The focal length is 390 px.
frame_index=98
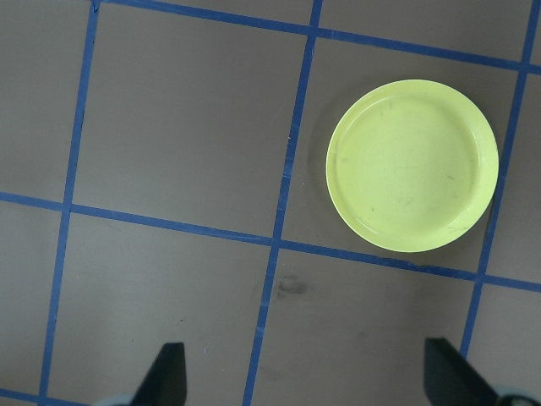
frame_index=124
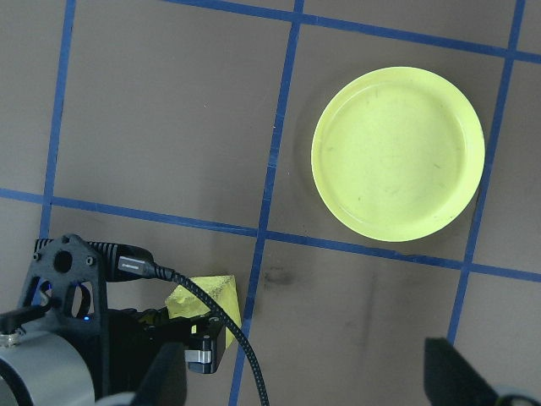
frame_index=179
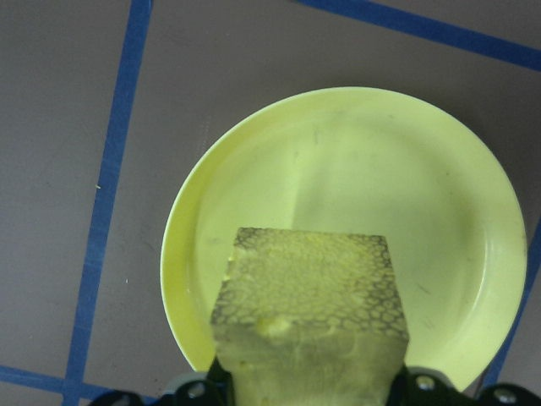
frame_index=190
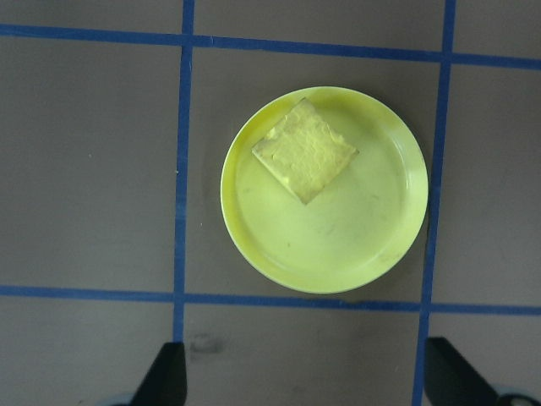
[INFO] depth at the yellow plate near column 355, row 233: 36 cm
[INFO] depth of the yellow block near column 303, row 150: 33 cm
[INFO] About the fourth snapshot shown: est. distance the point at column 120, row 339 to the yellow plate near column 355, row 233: 24 cm
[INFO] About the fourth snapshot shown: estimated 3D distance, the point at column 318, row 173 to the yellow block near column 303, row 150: 2 cm
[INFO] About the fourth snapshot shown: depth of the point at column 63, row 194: 35 cm
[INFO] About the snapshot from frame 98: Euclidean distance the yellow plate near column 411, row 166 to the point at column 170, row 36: 30 cm
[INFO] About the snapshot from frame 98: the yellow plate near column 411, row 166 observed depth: 43 cm
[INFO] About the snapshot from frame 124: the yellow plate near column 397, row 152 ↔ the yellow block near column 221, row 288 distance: 24 cm
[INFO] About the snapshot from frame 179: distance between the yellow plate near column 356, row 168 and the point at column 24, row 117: 17 cm
